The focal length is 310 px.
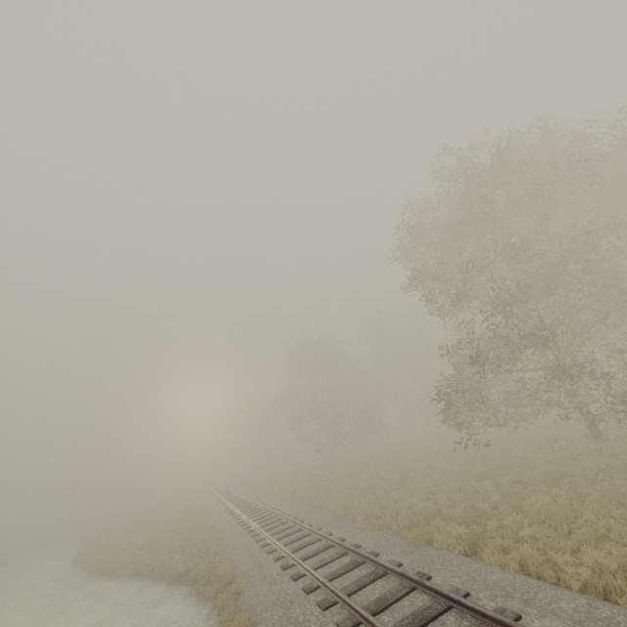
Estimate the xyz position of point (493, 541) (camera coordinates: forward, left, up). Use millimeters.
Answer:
(9508, -5452, -6908)

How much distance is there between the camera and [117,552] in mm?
23484

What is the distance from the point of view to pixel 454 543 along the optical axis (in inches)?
387

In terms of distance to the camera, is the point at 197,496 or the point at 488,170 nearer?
the point at 488,170

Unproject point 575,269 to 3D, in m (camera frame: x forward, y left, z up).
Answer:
(14.16, -11.83, 1.97)

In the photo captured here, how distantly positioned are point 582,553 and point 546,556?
0.87m

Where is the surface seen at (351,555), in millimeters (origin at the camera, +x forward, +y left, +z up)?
(10344, -1244, -8000)

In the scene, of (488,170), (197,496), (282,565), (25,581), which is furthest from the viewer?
(197,496)

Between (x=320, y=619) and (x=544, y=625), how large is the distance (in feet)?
15.4

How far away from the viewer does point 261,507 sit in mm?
22922

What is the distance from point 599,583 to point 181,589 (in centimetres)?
1562

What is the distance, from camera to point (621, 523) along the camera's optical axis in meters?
7.95

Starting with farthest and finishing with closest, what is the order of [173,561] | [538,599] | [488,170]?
[173,561] > [488,170] > [538,599]

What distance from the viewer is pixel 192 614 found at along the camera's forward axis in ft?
37.5

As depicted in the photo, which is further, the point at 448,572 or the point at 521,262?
the point at 521,262

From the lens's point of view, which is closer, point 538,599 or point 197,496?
point 538,599

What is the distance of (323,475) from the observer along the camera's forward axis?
102 feet

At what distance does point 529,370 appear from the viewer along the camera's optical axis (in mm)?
17688
